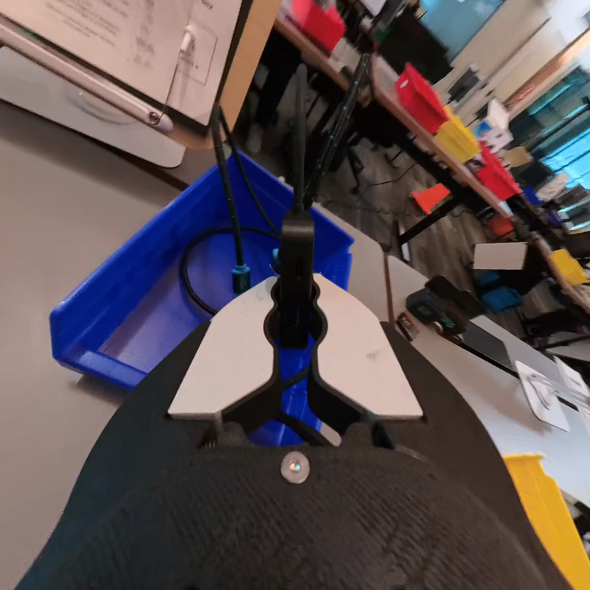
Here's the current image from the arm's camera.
Q: For my depth test, please say which of pixel x=179, y=181 and pixel x=341, y=190 is the farther object.
A: pixel x=179, y=181 B: pixel x=341, y=190
A: B
Q: Find the distance between pixel x=539, y=457 and the camera.
A: 0.41 metres B: 0.22 metres C: 0.77 metres
A: A
Q: Give an estimate of the distance between pixel x=539, y=457 and pixel x=341, y=190.
A: 1.24 metres B: 2.17 metres
A: B
